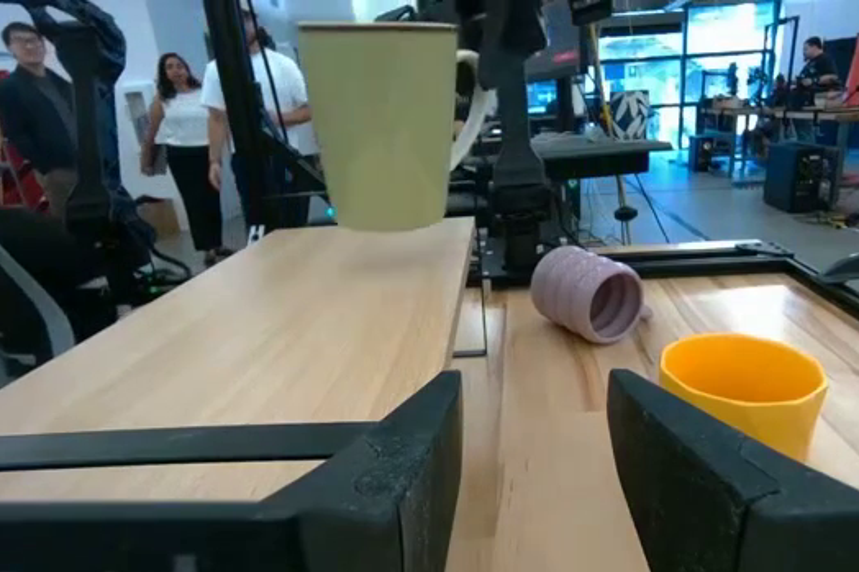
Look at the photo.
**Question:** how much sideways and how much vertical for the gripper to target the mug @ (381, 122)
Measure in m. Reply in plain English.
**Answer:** In the plane at right angles to the fingers, the tool must move to align with the mug @ (381, 122) by 0.07 m left and 0.04 m up.

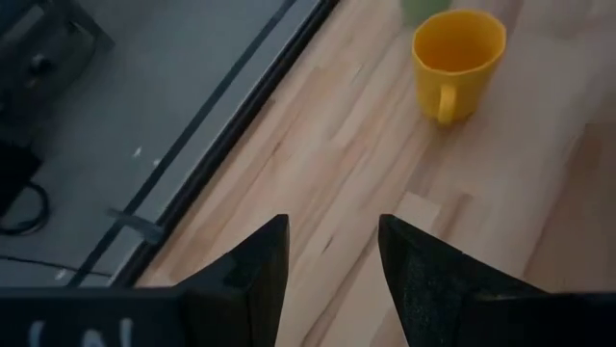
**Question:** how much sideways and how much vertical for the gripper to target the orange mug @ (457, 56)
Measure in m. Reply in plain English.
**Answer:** In the plane at right angles to the fingers, the tool must move to align with the orange mug @ (457, 56) by 0.16 m right and 0.06 m up.

